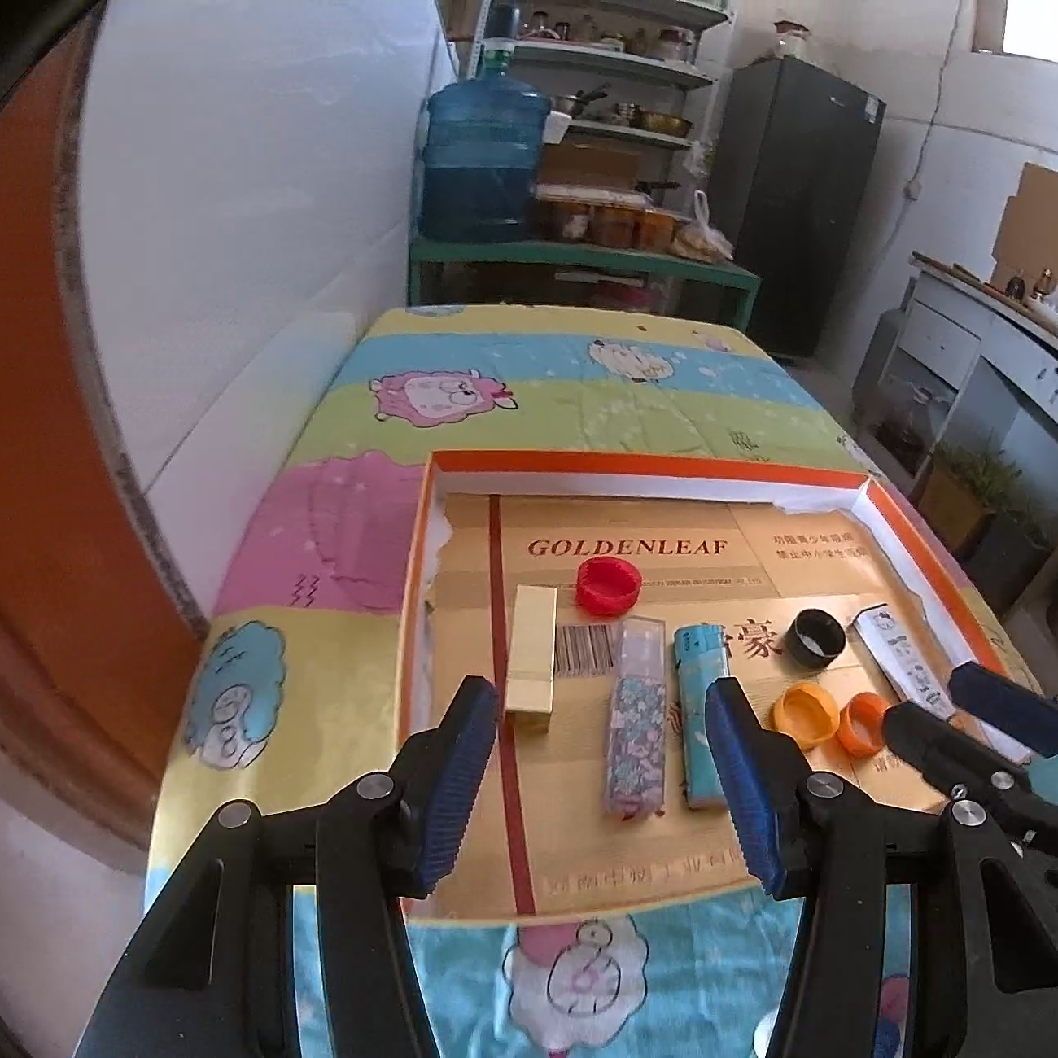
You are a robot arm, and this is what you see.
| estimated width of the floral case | 2 cm |
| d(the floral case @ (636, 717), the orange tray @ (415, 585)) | 11 cm |
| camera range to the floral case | 18 cm |
